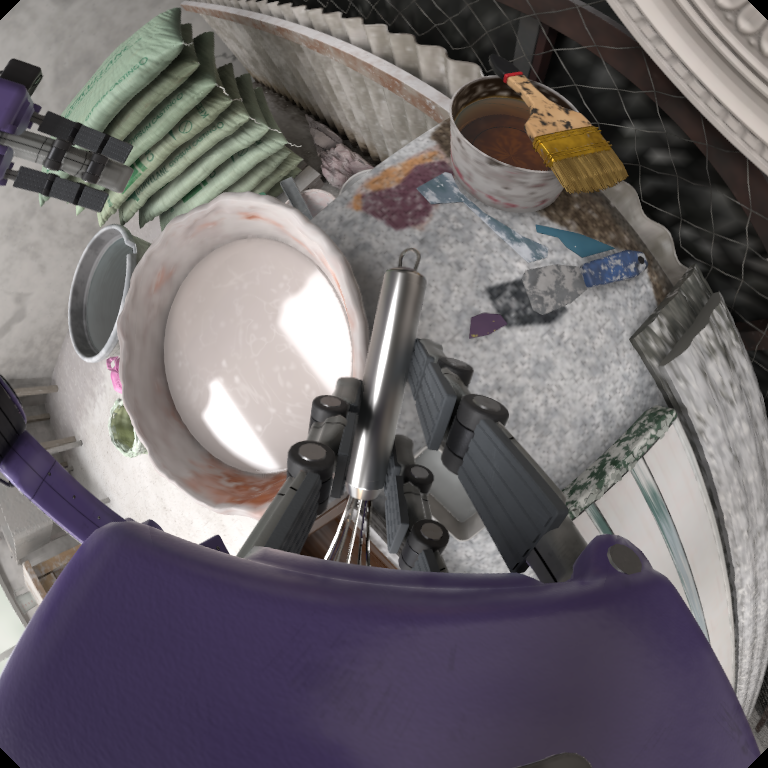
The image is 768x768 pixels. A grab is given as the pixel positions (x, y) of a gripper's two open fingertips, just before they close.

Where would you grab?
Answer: [[604, 247], [621, 291]]

